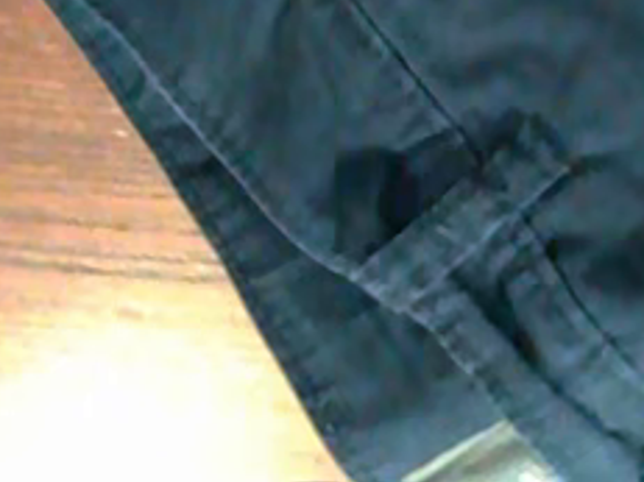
What distance is the spot at [361, 68] from the camera at, in inches? Leave out the unit. -> 8
Find which of the spot at [29, 291] and the spot at [355, 185] lies farther from the camera. -> spot at [29, 291]
Is the spot at [372, 254] further back in the scene than the spot at [112, 472]? -> no
i need the depth for the spot at [439, 291]
(Unit: inches) Leave out the unit. -> 8
Tell me how far into the scene the spot at [190, 59] sits, measured from the camera. (Unit: inches) Leave out the unit. -> 8
Estimate, in the real 3D scene, the distance from the spot at [372, 254] to the spot at [190, 59]. (Unit: inches) Leave out the unit. -> 2
